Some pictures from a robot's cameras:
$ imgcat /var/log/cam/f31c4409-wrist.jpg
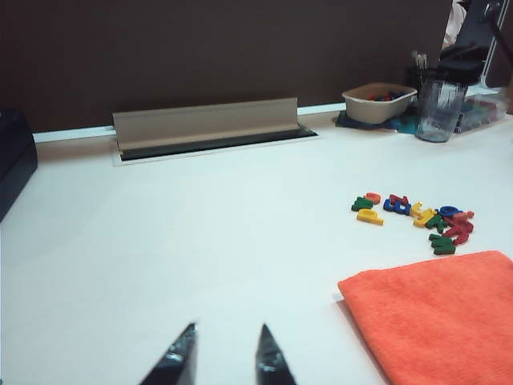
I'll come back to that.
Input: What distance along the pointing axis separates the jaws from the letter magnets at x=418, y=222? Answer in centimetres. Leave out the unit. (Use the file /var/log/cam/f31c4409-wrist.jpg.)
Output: 30.9
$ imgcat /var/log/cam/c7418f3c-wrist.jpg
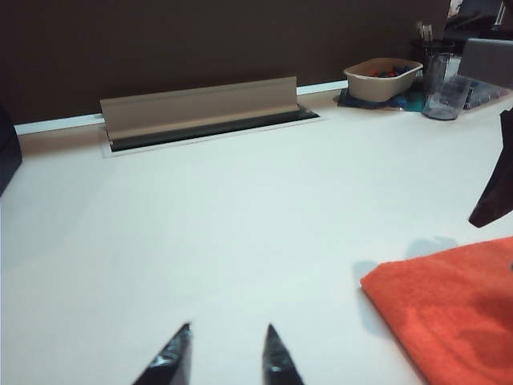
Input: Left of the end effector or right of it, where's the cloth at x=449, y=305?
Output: right
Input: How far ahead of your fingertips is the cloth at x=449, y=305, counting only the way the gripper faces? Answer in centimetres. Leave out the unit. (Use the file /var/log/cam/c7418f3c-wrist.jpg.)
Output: 14.0
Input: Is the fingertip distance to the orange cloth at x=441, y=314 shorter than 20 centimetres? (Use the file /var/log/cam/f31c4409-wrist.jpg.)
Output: no
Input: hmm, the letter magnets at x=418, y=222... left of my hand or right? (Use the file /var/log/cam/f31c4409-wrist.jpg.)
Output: right
